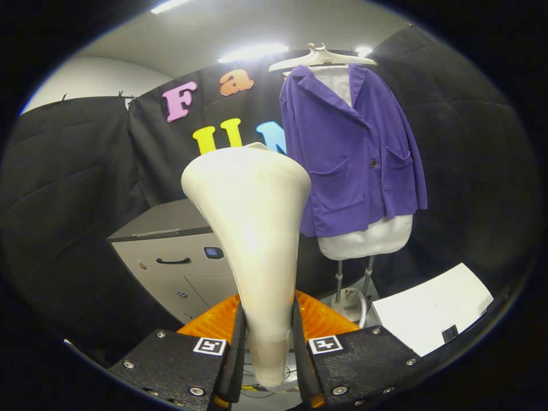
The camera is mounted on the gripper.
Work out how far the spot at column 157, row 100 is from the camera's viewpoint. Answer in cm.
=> 60.1 cm
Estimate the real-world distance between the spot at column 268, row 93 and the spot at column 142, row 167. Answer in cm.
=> 66.3 cm
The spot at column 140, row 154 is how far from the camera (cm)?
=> 67.2 cm
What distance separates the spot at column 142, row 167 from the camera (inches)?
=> 27.6 in
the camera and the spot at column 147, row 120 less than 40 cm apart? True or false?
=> false
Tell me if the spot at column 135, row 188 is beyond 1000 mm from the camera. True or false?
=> false
